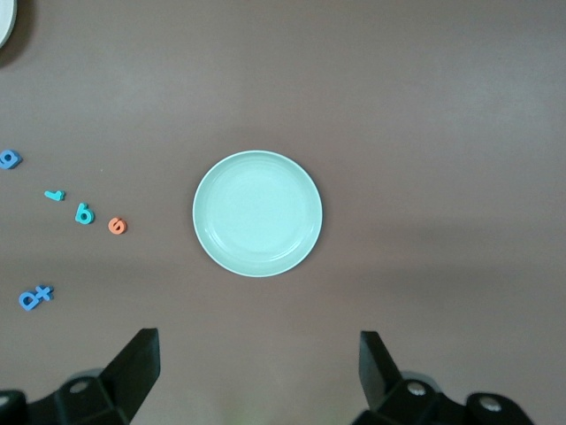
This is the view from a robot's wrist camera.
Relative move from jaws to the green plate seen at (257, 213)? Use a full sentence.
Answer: I can touch the green plate with my fingertips by moving 2.9 centimeters to the left, 1.5 centimeters up and 38.5 centimeters forward.
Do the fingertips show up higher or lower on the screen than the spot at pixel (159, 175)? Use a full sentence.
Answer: In the photo, the fingertips appear lower than the spot at pixel (159, 175).
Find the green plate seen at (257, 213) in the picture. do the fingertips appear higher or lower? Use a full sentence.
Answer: In the picture, the fingertips appear lower than the green plate seen at (257, 213).
